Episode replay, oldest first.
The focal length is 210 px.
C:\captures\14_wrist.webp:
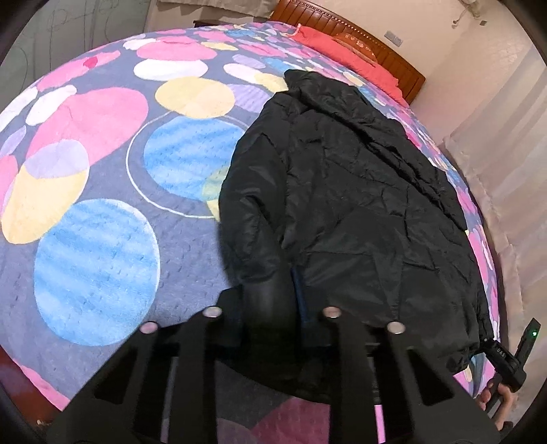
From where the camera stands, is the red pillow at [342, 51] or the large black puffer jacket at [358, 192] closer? The large black puffer jacket
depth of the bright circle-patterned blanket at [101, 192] Approx. 4.8 inches
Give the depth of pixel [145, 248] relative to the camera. Approx. 4.8 inches
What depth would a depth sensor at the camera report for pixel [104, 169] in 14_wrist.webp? Approx. 5.1 inches
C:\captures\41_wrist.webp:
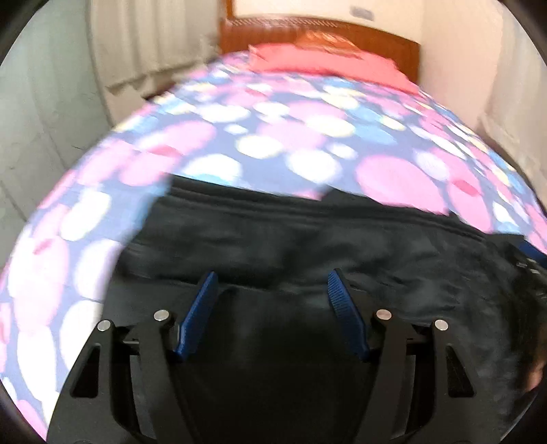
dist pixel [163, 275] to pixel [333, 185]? Approx. 9.1 inches
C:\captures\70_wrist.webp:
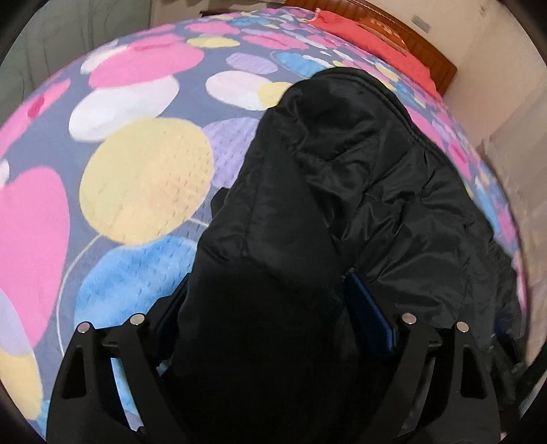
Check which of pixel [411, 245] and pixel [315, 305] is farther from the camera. Pixel [411, 245]
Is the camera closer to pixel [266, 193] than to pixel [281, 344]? No
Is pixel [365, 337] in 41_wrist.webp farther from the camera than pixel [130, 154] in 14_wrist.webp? No
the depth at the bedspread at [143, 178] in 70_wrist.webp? Approx. 4.8 inches
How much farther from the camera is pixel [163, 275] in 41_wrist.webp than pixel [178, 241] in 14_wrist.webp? 1.0 inches
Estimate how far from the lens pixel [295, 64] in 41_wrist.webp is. Approx. 32.5 inches
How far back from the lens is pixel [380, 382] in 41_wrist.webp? Approx. 1.5 inches
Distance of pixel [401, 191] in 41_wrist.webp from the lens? Approx. 10.6 inches
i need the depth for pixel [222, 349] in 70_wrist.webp Approx. 2.8 inches
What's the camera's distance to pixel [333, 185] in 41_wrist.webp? Approx. 10.8 inches
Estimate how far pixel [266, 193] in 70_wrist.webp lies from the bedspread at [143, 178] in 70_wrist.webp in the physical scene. Approx. 3.5 inches
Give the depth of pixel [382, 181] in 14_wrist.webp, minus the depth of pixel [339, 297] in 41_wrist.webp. 6.4 inches
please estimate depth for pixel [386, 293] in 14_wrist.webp Approx. 6.3 inches
